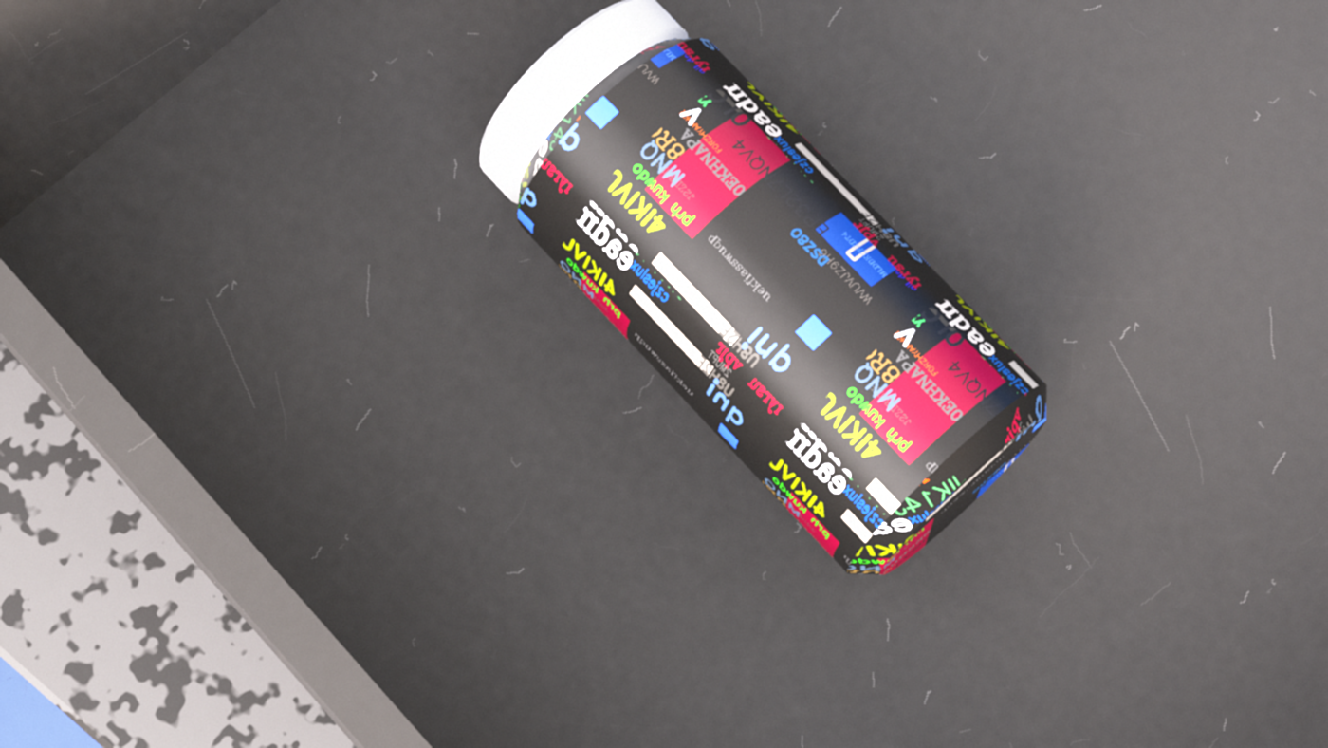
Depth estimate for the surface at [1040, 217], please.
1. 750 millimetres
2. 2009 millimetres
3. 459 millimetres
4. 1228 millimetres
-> 1. 750 millimetres
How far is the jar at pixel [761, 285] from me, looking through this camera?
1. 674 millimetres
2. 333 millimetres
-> 1. 674 millimetres
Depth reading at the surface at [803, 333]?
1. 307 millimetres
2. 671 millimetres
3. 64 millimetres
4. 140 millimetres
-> 2. 671 millimetres
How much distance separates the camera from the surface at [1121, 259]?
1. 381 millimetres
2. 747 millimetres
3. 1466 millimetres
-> 2. 747 millimetres
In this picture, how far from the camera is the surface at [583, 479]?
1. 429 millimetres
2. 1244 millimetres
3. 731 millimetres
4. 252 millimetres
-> 3. 731 millimetres
